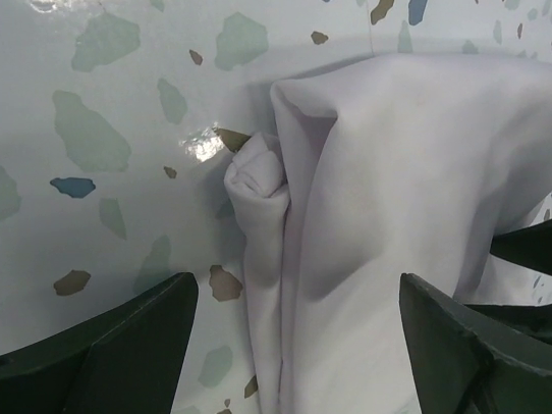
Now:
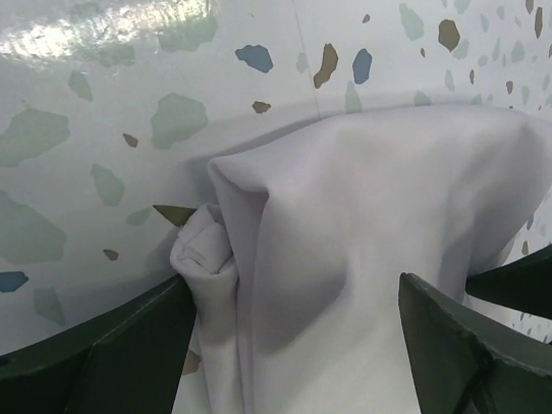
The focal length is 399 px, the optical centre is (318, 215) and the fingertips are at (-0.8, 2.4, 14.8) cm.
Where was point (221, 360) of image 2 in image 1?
[263, 291]
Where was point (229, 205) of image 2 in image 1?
[289, 131]
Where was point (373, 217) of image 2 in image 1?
[417, 159]
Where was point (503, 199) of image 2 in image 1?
[538, 158]
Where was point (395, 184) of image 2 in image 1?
[441, 128]
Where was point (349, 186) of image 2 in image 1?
[399, 124]
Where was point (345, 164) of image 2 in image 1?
[398, 102]
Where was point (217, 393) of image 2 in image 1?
[257, 323]
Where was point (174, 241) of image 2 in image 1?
[229, 165]
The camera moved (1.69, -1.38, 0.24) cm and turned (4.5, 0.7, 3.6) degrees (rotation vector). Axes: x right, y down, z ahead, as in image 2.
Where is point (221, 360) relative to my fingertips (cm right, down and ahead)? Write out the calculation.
In image 1: (263, 291)
Lens distortion: small
Without the rotation = (263, 291) rotated by (-4.5, -0.7, -3.6) degrees = (263, 328)
Parallax in x = 263 - 221 = 42 px
Pixels from centre = 263 - 318 = -55 px
Depth = (focal length · move right - pixels from centre · move ahead) / parallax = (399 · 1.69 - (-55) · 0.24) / 42 = (674.31 - (-13.2)) / 42 = 687.51 / 42 = 16.4 cm
Right of the camera = (x - centre x) · depth / focal length = (221 - 318) · 16.4 / 399 = -4.0 cm
Down from the camera = (y - centre y) · depth / focal length = (360 - 215) · 16.4 / 399 = 6.0 cm
Offset = (right, down, depth) - fingertips = (-4.0, 6.0, 16.4) - (-0.8, 2.4, 14.8) = (-3.2, 3.6, 1.6) cm
Between the fingers? no
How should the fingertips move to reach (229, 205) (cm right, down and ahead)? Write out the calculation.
In image 1: (289, 131)
Lens distortion: small
Without the rotation = (289, 131) rotated by (-4.5, -0.7, -3.6) degrees = (280, 165)
Parallax in x = 280 - 229 = 51 px
Pixels from centre = 280 - 318 = -38 px
Depth = (focal length · move right - pixels from centre · move ahead) / parallax = (399 · 1.69 - (-38) · 0.24) / 51 = (674.31 - (-9.12)) / 51 = 683.43 / 51 = 13.4 cm
Right of the camera = (x - centre x) · depth / focal length = (229 - 318) · 13.4 / 399 = -3.0 cm
Down from the camera = (y - centre y) · depth / focal length = (205 - 215) · 13.4 / 399 = -0.3 cm
Offset = (right, down, depth) - fingertips = (-3.0, -0.3, 13.4) - (-0.8, 2.4, 14.8) = (-2.2, -2.7, -1.4) cm
Between the fingers? no
